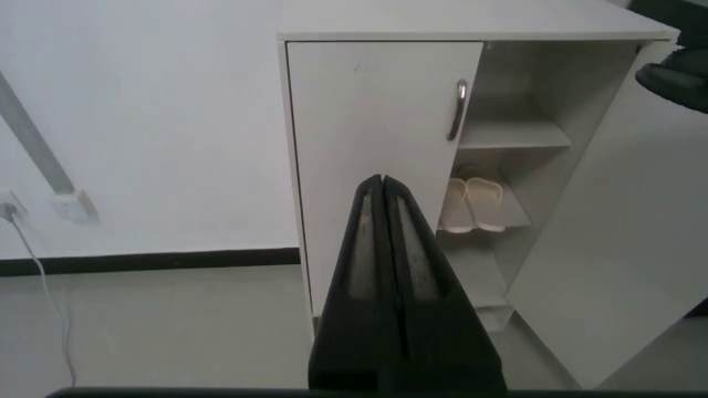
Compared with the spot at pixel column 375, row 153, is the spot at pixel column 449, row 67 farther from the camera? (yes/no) no
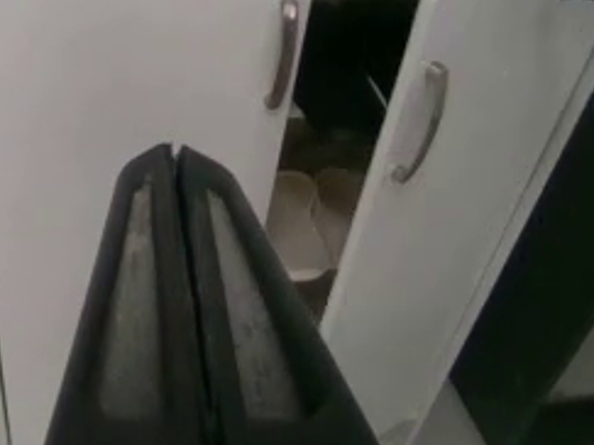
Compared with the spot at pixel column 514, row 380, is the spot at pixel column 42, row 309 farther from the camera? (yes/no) no
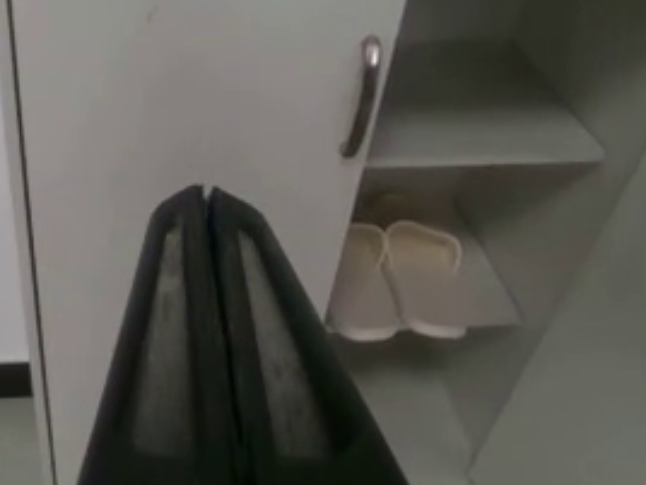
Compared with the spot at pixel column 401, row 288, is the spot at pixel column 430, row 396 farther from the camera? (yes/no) yes
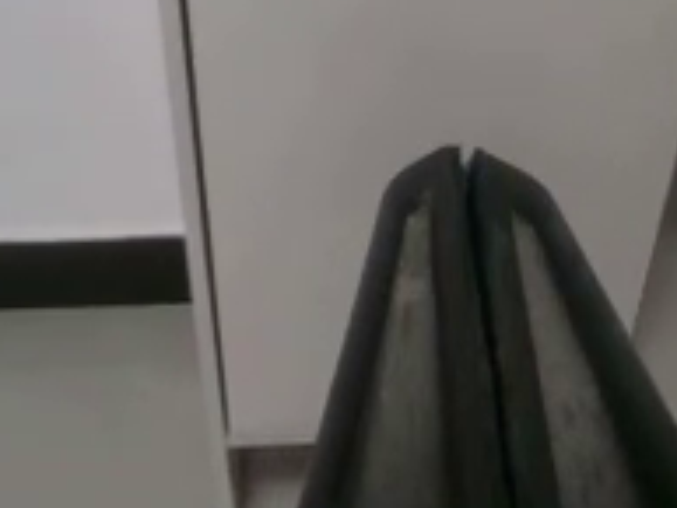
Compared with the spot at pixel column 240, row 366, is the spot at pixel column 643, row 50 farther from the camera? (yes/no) no
